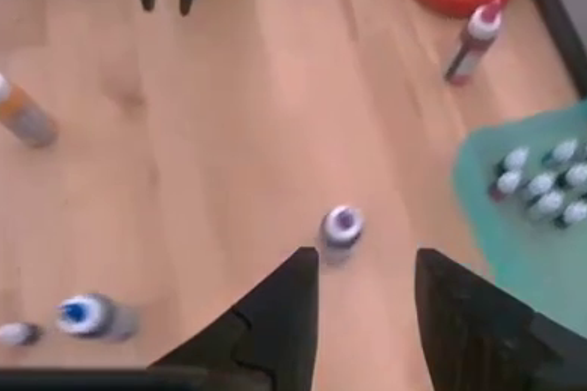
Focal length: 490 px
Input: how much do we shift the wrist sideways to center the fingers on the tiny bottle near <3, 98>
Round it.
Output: Left: 29 cm
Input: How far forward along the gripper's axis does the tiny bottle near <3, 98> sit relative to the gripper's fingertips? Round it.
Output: 33 cm
